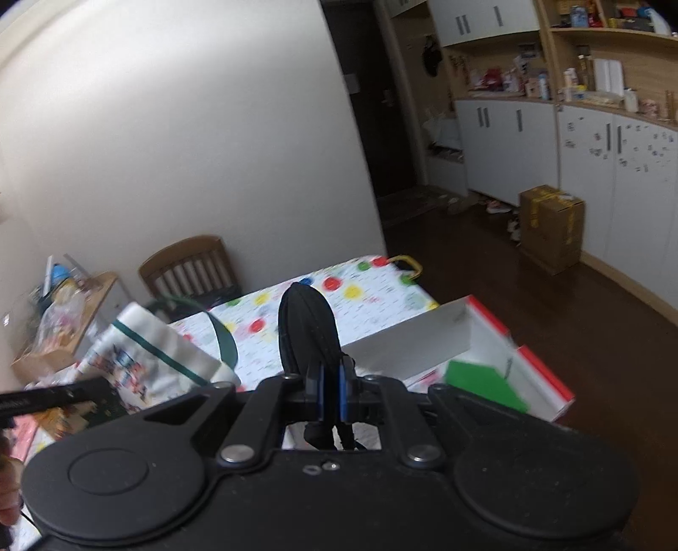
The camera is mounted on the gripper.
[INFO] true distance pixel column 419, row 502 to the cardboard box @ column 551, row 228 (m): 1.87
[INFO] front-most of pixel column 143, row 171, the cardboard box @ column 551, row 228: pixel column 143, row 171
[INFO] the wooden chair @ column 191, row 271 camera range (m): 1.33
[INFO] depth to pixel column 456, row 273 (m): 1.83
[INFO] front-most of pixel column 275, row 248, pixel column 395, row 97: pixel column 275, row 248
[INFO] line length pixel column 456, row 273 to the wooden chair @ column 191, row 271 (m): 1.48
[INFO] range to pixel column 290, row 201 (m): 1.34
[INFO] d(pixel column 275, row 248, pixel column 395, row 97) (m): 2.26
